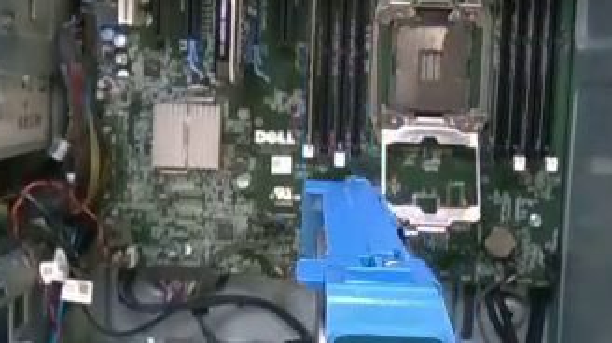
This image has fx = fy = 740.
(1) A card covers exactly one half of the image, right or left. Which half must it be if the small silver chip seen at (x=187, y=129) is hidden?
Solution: Left.
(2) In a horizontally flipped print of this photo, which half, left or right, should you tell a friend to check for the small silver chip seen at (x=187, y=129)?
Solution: Right.
